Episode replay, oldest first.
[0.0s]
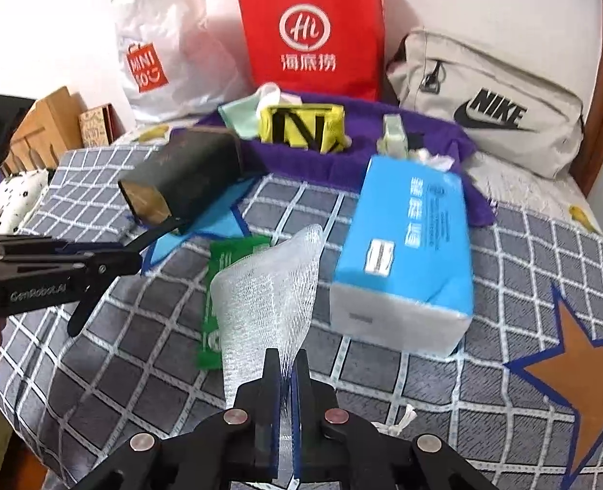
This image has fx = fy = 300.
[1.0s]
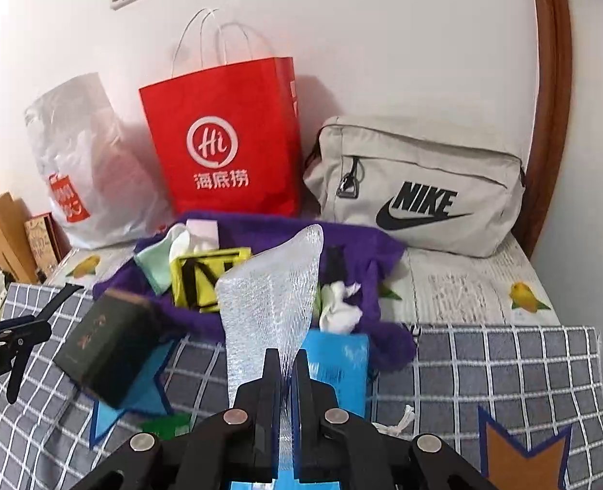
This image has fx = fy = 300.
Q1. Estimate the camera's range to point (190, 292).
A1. about 34.2 centimeters

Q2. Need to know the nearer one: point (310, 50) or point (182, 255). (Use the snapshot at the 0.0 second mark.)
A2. point (182, 255)

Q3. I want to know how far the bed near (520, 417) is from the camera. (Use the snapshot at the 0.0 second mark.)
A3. about 13.1 centimeters

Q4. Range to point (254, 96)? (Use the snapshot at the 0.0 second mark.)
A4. about 38.1 centimeters

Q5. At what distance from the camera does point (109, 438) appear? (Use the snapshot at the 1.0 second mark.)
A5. about 20.7 centimeters

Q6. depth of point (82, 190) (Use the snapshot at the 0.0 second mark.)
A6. about 37.6 centimeters

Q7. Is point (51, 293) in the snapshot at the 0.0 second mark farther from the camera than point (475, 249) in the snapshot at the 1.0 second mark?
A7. no

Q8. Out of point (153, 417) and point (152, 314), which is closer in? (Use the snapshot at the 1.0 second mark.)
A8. point (153, 417)

